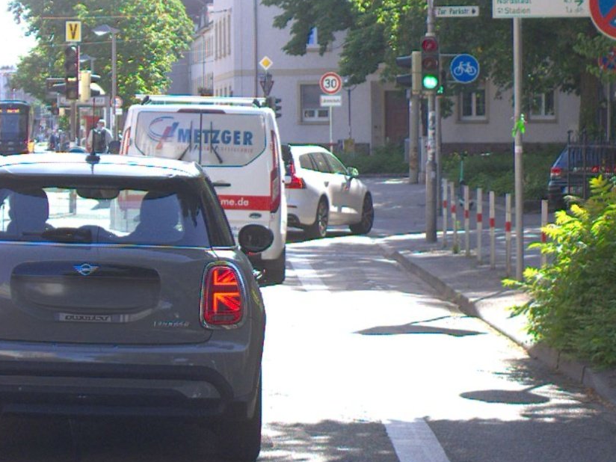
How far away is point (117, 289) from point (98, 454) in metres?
1.10

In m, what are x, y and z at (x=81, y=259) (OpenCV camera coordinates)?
(-1.03, 0.13, 11.60)

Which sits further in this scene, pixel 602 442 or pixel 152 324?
pixel 602 442

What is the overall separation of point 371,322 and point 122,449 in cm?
1039

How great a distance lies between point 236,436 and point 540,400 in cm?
469

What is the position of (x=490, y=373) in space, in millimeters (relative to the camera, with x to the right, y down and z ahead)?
(1253, 977, 17796)

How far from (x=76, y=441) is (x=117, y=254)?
62.2 inches

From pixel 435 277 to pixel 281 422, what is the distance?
53.9ft

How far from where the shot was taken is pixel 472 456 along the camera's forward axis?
13.1m

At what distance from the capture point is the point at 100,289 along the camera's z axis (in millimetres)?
11618

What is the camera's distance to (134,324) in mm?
11548

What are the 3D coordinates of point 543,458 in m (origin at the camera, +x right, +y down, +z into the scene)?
(1.19, 1.14, 13.09)

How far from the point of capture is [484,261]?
102 feet

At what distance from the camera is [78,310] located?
1152 centimetres

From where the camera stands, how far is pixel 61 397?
11.5 m

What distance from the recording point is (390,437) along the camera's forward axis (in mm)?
13671

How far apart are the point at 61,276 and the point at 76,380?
1.56ft

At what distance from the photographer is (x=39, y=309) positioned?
1124 centimetres

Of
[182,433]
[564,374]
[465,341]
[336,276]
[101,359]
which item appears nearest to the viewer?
[101,359]

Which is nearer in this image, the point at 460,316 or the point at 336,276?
the point at 460,316

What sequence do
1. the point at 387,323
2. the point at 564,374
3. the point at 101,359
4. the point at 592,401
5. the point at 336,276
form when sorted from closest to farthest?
1. the point at 101,359
2. the point at 592,401
3. the point at 564,374
4. the point at 387,323
5. the point at 336,276

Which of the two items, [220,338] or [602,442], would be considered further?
[602,442]

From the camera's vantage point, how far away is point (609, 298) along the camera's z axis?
1814 centimetres
